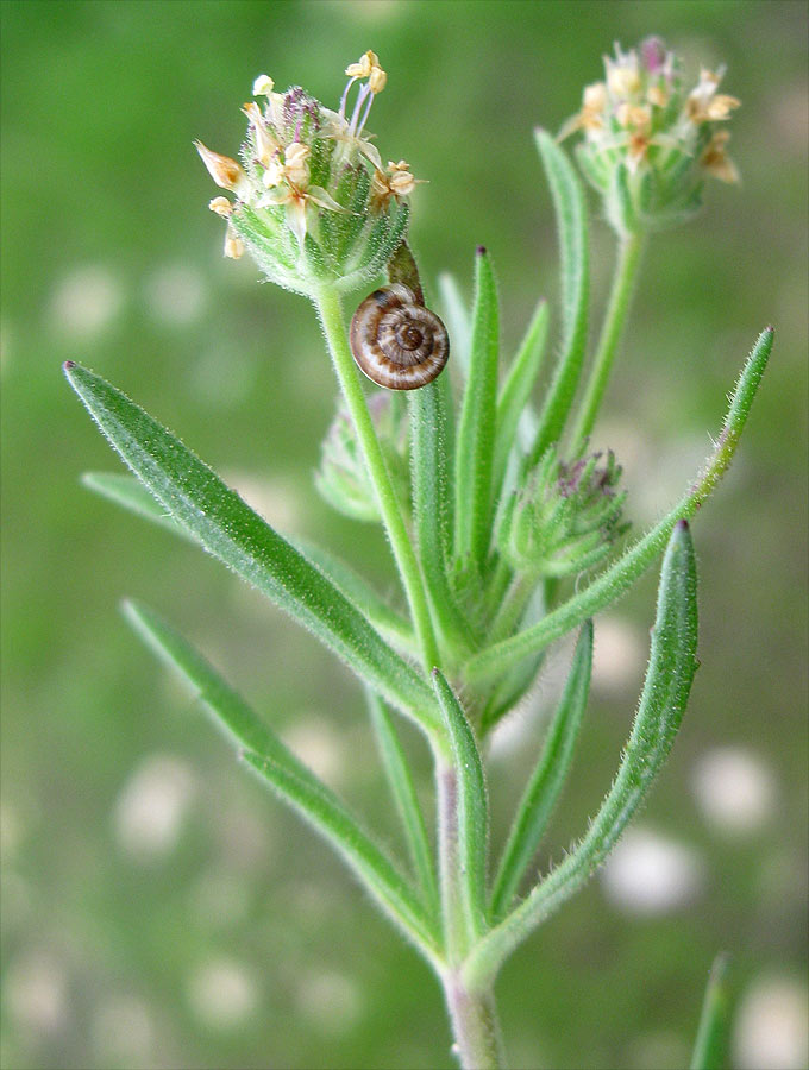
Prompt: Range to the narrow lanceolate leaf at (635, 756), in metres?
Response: about 0.092 metres

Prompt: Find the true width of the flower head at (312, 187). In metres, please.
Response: about 0.011 metres

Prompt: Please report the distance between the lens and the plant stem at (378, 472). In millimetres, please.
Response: about 90 millimetres

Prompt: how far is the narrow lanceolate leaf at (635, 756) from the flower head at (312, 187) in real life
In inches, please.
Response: about 1.4 inches

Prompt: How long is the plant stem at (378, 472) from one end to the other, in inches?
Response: about 0.9 inches

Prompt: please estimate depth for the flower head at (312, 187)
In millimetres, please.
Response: about 84 millimetres

